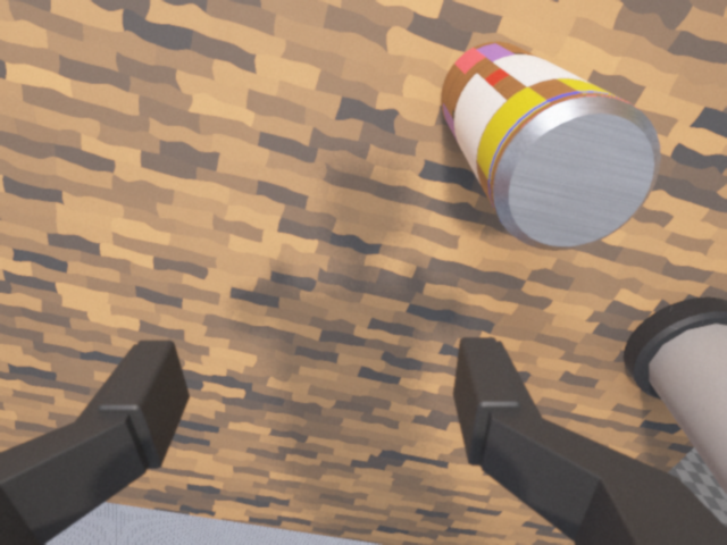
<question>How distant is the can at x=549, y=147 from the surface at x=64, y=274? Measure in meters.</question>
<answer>It comes to 0.328 m.</answer>
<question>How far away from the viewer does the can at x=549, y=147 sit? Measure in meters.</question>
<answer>0.143 m.</answer>
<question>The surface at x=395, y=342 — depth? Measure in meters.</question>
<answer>Approximately 0.362 m.</answer>
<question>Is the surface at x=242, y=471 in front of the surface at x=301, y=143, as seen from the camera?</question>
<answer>No.</answer>
